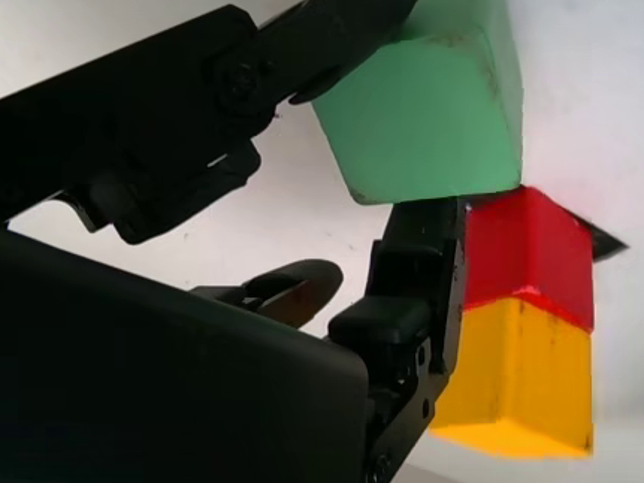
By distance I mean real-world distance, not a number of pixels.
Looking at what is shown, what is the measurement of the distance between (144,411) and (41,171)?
32 mm

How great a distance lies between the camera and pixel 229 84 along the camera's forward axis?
0.088 metres

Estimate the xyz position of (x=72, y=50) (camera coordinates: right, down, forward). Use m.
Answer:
(-0.103, -0.079, 0.236)

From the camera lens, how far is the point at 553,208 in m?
0.255

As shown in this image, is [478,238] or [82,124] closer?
[82,124]

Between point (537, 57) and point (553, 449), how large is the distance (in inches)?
5.67

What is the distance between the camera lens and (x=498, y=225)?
24.9cm

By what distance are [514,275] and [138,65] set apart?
0.185 metres

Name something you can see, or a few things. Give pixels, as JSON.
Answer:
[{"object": "block", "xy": [425, 103]}]

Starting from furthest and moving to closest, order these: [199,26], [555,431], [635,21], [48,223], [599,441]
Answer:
[599,441], [48,223], [555,431], [635,21], [199,26]

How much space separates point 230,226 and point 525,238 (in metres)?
0.168

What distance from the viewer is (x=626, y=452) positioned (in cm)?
56.5

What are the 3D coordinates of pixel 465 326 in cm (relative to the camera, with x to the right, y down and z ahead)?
(5.7, 3.4, 23.7)

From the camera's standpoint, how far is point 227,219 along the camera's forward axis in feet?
1.087

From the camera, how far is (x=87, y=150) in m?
0.075

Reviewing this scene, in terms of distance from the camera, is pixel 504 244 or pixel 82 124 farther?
pixel 504 244

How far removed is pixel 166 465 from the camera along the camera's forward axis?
0.067 m

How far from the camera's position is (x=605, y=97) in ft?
0.656
